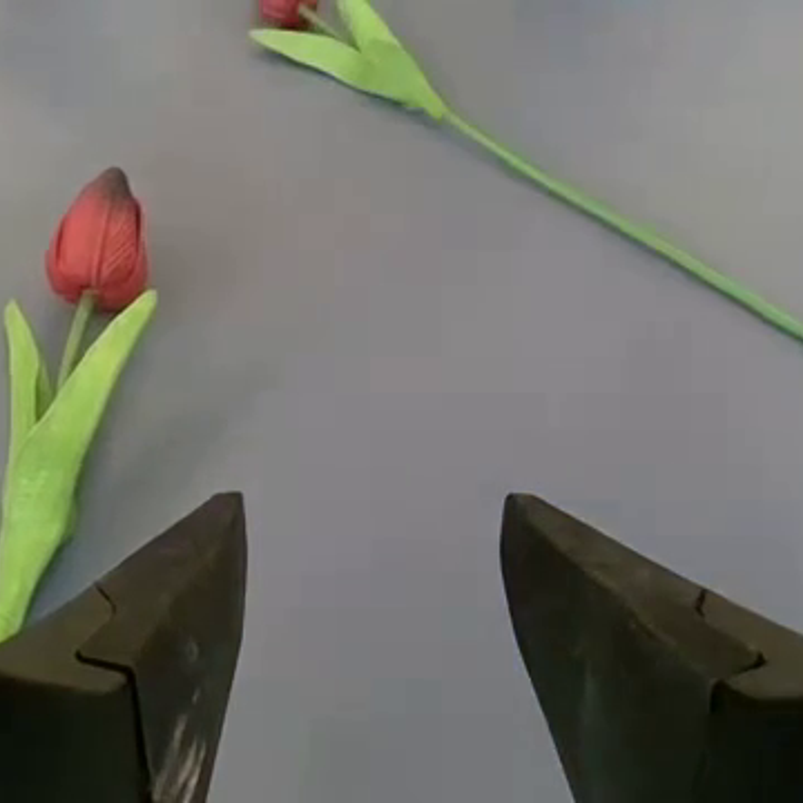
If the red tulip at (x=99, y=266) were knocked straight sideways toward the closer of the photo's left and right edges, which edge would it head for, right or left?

left

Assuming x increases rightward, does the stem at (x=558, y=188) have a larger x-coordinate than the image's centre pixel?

yes

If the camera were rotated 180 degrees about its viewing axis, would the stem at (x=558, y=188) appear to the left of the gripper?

yes

